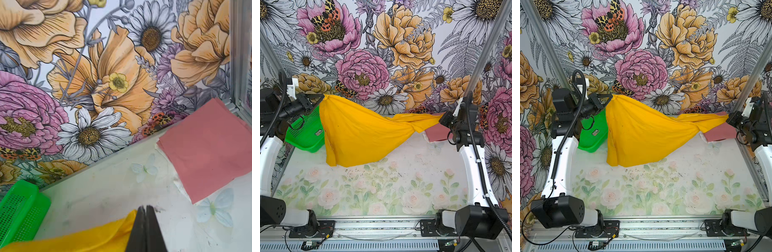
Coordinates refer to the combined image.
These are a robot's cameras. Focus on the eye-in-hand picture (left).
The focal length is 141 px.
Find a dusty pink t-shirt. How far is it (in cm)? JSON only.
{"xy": [209, 153], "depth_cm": 39.5}
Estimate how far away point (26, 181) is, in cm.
66.6
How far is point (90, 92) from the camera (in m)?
0.437
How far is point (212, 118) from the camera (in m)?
0.438
